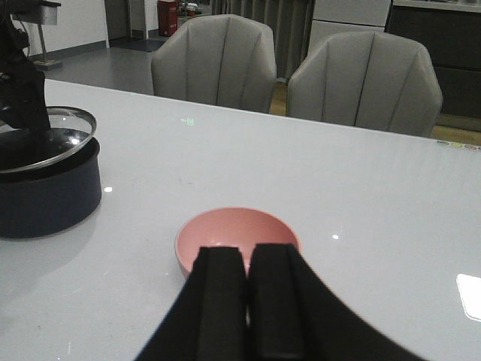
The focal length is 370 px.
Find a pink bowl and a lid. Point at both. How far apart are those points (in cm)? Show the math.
Pink bowl: pixel (239, 227), depth ≈ 46.1 cm
Lid: pixel (25, 150), depth ≈ 46.6 cm
Offset in the image plane ≈ 28.3 cm
Depth offset = 46.6 − 46.1 = 0.5 cm
Straight-line distance = √(offset in the image plane² + depth offset²) = √(28.3² + 0.5²) = 28.3 cm
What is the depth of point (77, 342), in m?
0.348
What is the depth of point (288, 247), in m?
0.106
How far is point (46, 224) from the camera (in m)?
0.466
